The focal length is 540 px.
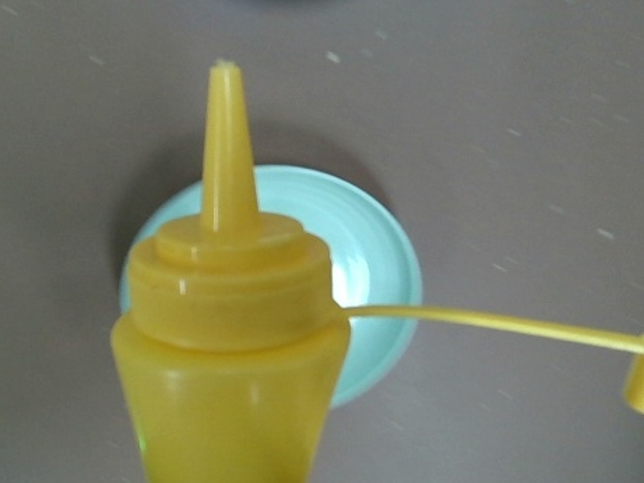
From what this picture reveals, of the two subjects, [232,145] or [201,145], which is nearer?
[232,145]

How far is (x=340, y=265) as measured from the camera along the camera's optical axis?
14.90 inches

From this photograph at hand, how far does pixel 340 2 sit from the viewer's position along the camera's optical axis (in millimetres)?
312

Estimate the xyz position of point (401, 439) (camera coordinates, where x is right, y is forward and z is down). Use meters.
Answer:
(0.070, 0.473, 0.176)

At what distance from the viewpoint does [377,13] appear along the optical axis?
318 mm

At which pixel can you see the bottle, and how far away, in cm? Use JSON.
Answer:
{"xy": [228, 388], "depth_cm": 8.4}

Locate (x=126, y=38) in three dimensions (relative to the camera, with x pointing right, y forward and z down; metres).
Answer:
(-0.109, 0.302, -0.113)

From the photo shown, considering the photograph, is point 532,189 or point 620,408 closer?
point 532,189

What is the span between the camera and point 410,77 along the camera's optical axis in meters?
0.336

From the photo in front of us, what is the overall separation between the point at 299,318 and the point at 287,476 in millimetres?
30

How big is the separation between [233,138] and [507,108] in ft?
0.979

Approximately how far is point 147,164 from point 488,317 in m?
0.272

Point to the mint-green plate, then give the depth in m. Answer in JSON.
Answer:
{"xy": [375, 289], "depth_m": 0.389}

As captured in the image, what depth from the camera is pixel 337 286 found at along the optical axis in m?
0.385

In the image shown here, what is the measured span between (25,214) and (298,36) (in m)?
0.203

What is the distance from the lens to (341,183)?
0.329 m

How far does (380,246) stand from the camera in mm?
369

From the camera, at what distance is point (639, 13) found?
0.340 m

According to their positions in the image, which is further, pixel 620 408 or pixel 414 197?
pixel 620 408
